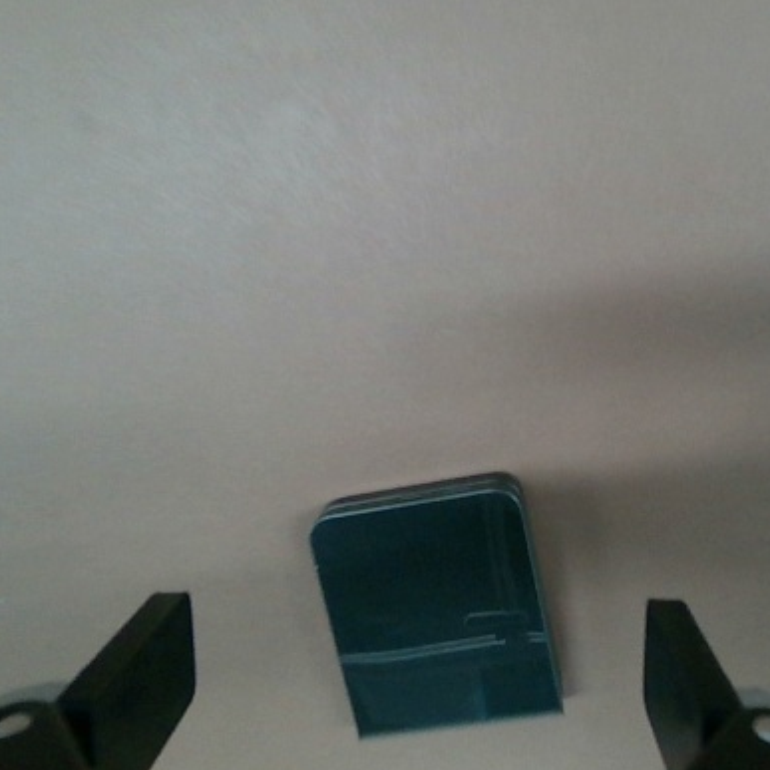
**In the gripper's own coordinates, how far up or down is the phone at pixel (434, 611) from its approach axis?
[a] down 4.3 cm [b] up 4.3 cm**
[a] down 4.3 cm

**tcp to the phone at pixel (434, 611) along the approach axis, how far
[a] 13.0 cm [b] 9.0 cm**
[b] 9.0 cm

